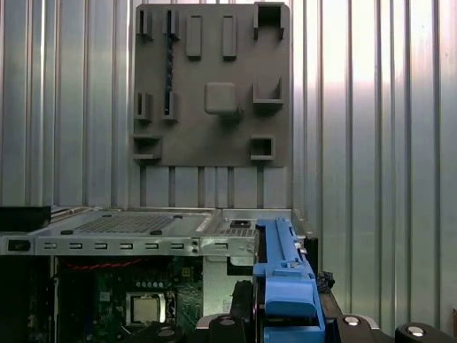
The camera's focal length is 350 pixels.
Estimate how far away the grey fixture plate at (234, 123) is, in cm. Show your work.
Actual size ≈ 21.4 cm
Edges: (211, 4), (211, 166)
Size in the image = 166 - 4 = 162 px
Depth = focal length * actual size / size in the image = 350 * 21.4 / 162 = 46.2 cm
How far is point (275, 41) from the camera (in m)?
0.47
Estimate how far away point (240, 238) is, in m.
0.30
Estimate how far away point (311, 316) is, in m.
0.12
